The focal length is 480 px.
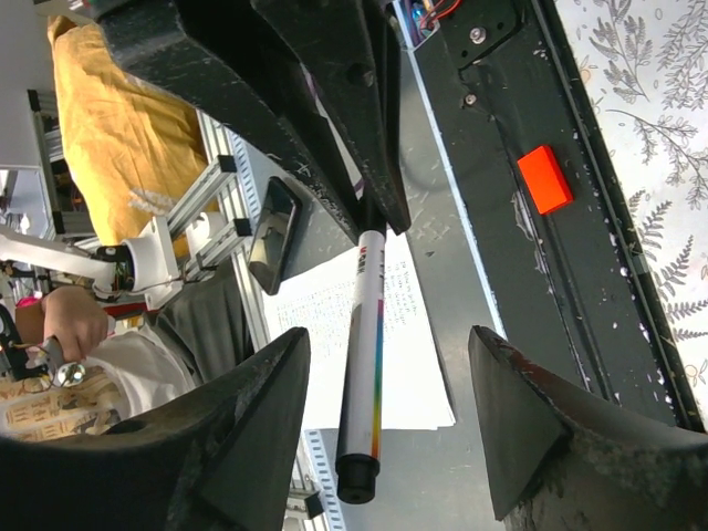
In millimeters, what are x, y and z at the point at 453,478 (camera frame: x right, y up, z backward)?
(106, -227, -499)

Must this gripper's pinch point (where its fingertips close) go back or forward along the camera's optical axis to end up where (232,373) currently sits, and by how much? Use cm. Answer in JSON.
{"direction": "back", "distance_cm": 4.9}

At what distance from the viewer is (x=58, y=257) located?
33.97 inches

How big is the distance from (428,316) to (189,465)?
1.479 feet

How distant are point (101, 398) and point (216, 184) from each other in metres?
0.51

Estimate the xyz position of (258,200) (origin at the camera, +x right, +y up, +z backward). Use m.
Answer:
(-0.142, 0.097, -0.737)

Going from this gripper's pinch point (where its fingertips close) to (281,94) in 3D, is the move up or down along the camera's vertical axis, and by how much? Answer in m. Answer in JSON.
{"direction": "up", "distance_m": 0.075}

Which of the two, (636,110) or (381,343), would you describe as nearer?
(381,343)

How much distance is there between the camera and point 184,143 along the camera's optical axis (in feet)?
4.07

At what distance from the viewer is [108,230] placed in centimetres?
124.7

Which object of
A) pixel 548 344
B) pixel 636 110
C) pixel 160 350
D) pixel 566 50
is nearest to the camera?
pixel 636 110

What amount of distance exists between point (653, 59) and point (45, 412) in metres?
1.05

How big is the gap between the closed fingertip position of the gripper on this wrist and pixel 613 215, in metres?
0.28

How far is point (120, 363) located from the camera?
1.03 metres

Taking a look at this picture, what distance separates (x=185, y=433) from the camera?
2.60 inches

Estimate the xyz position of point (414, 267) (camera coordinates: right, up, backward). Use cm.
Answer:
(6.5, -0.2, -50.9)

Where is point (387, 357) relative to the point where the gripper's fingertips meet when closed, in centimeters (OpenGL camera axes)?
(2.9, -8.7, -40.6)

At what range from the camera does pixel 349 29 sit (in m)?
0.12

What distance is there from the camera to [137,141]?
1214 mm

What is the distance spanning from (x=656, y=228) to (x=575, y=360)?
0.12m

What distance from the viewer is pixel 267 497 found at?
10.0 centimetres

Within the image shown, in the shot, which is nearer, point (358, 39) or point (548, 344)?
point (358, 39)

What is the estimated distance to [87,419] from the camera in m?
0.94

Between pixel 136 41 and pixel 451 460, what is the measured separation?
1.601 feet

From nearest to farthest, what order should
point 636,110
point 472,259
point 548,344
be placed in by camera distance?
point 636,110 < point 548,344 < point 472,259

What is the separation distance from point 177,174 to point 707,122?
3.815 feet

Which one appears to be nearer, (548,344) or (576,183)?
(576,183)
